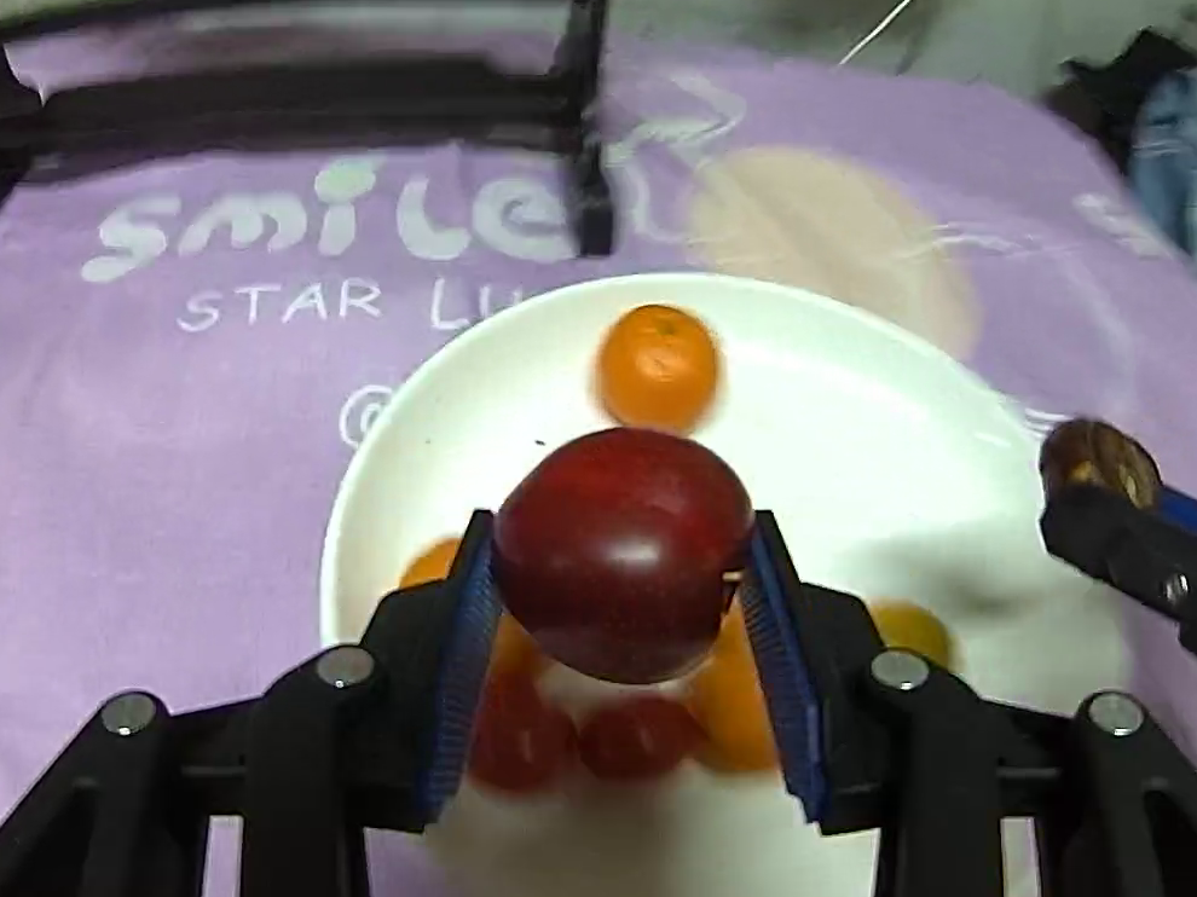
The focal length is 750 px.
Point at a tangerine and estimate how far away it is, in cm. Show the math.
Position in the image: (659, 366)
Edges: (596, 357), (720, 377)
Span in pixels = √((720 - 596)² + (377 - 357)²) = 126 px
True span ≈ 4.3 cm
Distance = focal length · true span / span in pixels = 750 · 4.3 / 126 = 25.6 cm
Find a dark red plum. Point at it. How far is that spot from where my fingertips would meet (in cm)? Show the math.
Where the fingertips would meet: pixel (617, 532), depth ≈ 13.1 cm
Dark red plum: pixel (620, 545), depth ≈ 10.5 cm
Forward = object depth - fingertip depth = 10.5 - 13.1 = -2.6 cm
Right of the fingertips ≈ 0.1 cm
Down from the fingertips ≈ -0.5 cm
Total distance = √(forward² + right² + down²) = √((-2.6)² + 0.1² + (-0.5)²) = 2.6 cm
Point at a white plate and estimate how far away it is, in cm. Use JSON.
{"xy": [862, 418], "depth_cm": 28.1}
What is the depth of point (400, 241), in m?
0.32
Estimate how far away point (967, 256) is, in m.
0.37
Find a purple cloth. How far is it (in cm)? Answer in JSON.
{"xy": [16, 491], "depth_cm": 19.6}
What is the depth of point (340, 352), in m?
0.27
